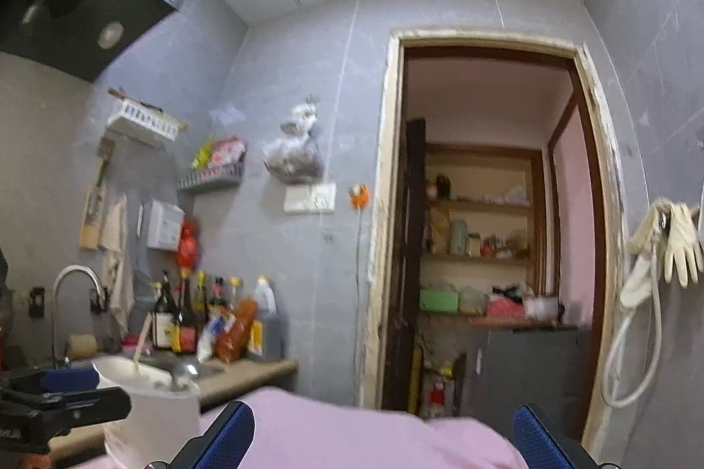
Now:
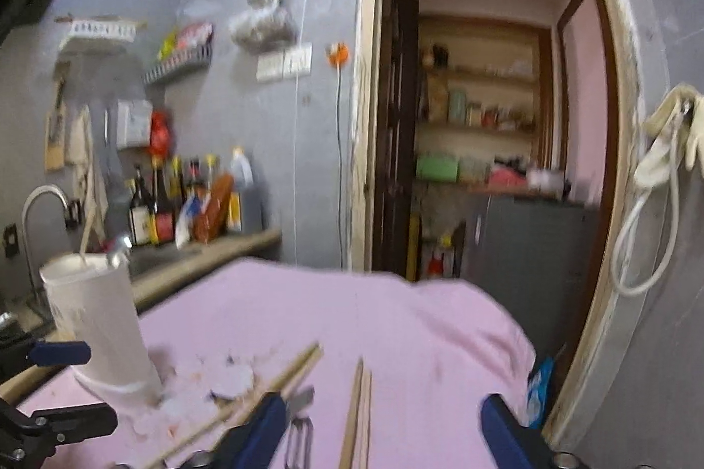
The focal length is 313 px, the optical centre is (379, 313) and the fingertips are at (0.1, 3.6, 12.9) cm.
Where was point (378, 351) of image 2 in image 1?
out of view
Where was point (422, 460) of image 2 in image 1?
out of view
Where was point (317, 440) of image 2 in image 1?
out of view
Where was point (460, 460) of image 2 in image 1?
out of view
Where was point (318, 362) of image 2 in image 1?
out of view
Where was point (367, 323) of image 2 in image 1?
[393, 458]
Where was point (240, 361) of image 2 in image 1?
out of view
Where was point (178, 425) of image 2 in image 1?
out of view
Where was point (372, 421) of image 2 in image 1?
out of view
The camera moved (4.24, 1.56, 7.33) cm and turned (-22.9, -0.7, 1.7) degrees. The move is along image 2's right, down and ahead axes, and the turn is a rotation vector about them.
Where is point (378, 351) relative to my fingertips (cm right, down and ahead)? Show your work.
In image 1: out of view, so can't triangulate
Depth by eye: about 31.9 cm
Right of the camera = (x - centre x) * depth / focal length = (378 - 379) * 31.9 / 313 = -0.1 cm
Down from the camera = (y - centre y) * depth / focal length = (351 - 313) * 31.9 / 313 = 3.9 cm
Offset = (right, down, depth) - fingertips = (-0.1, 3.9, 31.9) - (0.1, 3.6, 12.9) = (-0.2, 0.3, 19.0) cm
Between the fingers? no
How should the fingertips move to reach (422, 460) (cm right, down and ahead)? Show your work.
In image 1: out of view, so can't triangulate
Depth by eye: about 19.5 cm
Right of the camera: about 2.9 cm
Down from the camera: about 10.0 cm
Offset = (right, down, depth) - fingertips = (2.9, 10.0, 19.5) - (0.1, 3.6, 12.9) = (2.8, 6.4, 6.6) cm
Between the fingers? no
